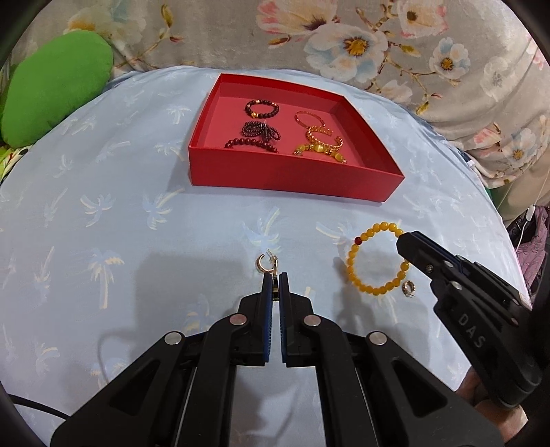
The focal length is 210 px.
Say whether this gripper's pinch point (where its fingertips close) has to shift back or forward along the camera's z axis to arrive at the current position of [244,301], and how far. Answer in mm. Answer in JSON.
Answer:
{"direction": "back", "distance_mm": 35}

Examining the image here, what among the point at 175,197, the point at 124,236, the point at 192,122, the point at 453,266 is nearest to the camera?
the point at 453,266

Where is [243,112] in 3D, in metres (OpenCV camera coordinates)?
(-0.052, -0.181, 0.310)

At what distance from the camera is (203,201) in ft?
0.648

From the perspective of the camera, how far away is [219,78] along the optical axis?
0.278m

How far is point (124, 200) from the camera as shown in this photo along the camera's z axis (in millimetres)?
175

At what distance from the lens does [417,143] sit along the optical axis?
430mm

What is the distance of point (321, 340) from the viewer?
0.215 feet

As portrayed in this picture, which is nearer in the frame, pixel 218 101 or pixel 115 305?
pixel 115 305

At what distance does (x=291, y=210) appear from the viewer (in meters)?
0.215

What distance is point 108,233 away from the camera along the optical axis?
0.504ft

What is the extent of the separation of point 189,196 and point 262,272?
0.103 m

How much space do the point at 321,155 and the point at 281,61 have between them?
371 millimetres

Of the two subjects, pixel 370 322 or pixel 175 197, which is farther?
pixel 175 197

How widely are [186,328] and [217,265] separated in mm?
59

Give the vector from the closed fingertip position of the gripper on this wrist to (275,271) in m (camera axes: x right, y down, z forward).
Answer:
(0.000, 0.006, 0.045)

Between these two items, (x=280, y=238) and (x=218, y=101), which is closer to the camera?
(x=280, y=238)

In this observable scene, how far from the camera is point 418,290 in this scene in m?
0.195

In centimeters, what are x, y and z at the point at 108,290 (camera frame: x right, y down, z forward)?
(-13.8, 5.6, 12.9)

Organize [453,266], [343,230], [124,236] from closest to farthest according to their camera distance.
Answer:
1. [453,266]
2. [124,236]
3. [343,230]

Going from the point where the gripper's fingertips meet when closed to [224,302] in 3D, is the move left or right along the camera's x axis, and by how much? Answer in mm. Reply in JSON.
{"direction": "left", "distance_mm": 39}

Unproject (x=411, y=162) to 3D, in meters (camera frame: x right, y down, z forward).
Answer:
(0.283, -0.128, 0.362)

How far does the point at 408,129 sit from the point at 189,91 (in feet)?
1.696

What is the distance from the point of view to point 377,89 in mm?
504

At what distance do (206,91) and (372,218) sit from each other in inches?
13.85

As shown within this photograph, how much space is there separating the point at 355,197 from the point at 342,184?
0.034 meters

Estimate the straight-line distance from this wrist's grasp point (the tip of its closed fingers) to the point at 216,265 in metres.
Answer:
0.061
